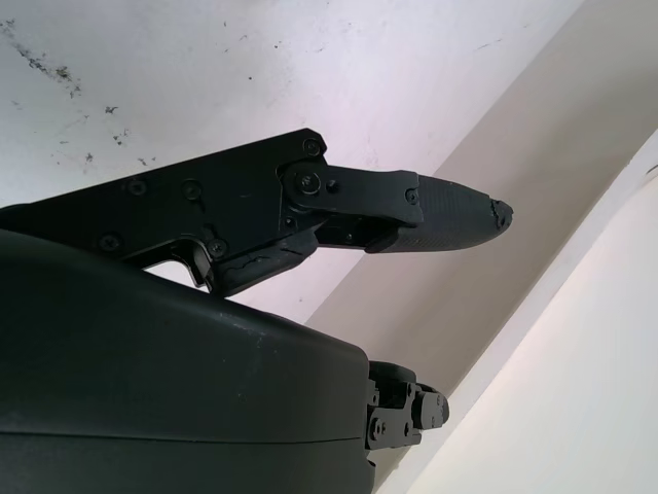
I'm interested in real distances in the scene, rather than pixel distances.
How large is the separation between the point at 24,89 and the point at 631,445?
0.867 meters

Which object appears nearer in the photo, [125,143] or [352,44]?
[125,143]

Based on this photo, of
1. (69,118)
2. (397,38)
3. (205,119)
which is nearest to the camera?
(69,118)

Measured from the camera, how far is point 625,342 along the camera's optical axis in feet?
2.253

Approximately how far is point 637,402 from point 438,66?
24.79 inches

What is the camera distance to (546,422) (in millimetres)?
675

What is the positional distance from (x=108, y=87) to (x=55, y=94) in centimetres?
2.6

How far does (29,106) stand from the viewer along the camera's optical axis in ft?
0.638

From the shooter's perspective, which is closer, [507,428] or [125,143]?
[125,143]

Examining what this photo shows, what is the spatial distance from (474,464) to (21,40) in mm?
773

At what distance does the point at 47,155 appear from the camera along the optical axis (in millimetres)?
215

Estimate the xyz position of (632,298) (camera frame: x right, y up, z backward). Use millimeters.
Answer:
(518, -89, -702)

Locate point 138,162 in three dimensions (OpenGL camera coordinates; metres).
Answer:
(-0.128, 0.055, -0.257)

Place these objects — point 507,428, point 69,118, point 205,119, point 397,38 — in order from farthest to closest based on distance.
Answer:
point 507,428 → point 397,38 → point 205,119 → point 69,118

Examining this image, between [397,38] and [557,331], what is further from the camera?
[557,331]

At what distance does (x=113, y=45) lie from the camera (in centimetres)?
20.5

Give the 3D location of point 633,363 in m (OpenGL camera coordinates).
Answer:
(0.500, -0.195, -0.676)

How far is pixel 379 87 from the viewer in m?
0.413

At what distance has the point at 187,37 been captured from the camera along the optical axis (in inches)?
9.09

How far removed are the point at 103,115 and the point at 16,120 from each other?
40 millimetres

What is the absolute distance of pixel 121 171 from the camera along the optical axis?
253mm

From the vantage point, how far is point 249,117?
0.995 feet

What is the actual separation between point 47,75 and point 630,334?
2.772 ft
